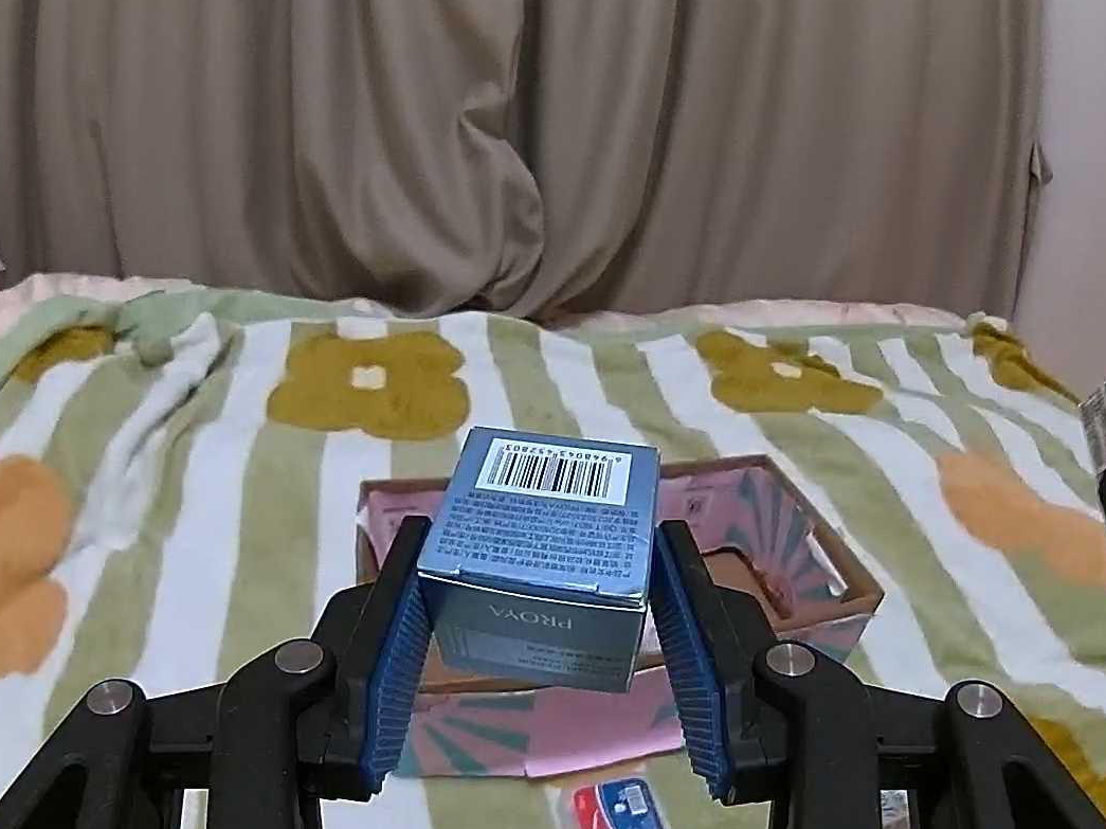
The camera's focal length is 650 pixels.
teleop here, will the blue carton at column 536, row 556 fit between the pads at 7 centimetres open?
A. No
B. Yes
B
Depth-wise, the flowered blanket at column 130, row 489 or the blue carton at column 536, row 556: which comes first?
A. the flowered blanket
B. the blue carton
B
